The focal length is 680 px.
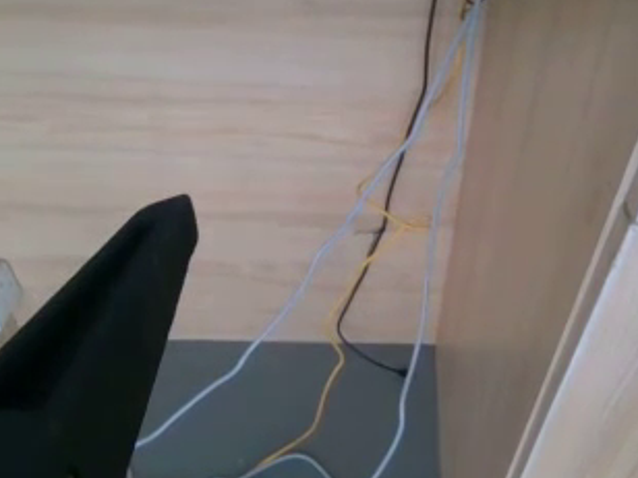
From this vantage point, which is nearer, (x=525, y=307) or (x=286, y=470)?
(x=525, y=307)

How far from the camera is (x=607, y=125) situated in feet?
1.169

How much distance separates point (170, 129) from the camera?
874 millimetres

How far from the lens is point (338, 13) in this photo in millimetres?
733

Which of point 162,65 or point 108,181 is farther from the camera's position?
point 108,181

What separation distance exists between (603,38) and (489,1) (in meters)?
0.331

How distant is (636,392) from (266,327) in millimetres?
790

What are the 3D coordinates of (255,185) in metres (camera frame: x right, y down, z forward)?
(-0.081, -0.069, 0.928)

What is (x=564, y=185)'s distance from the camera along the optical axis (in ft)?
1.416

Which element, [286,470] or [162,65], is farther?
[286,470]

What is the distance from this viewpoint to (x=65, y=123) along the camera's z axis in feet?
2.897

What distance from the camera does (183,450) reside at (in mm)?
1067

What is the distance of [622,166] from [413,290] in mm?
731

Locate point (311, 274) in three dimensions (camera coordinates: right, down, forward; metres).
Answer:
(-0.009, 0.057, 1.053)

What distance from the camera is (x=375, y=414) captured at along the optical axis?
3.520 feet

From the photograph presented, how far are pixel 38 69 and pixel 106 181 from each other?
0.570ft

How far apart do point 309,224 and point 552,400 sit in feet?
1.843

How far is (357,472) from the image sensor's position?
3.360 feet

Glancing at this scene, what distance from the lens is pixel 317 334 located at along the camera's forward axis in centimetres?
117.0

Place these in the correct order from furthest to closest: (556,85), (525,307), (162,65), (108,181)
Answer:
1. (108,181)
2. (162,65)
3. (525,307)
4. (556,85)

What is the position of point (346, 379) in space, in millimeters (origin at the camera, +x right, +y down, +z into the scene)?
(47, 231, 1112)

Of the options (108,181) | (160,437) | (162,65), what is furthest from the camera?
(160,437)

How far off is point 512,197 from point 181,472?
0.714 m
